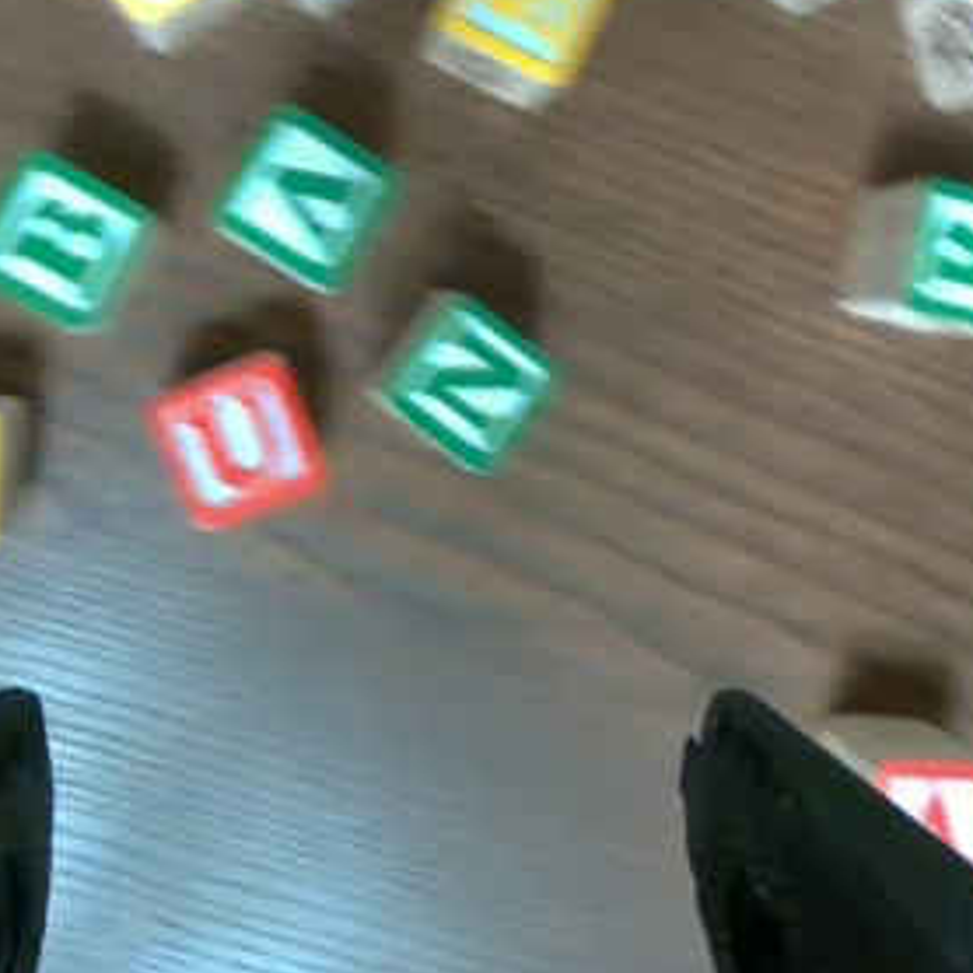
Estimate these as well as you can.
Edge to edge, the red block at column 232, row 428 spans 3.1 cm.
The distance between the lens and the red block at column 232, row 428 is 24.2 cm.
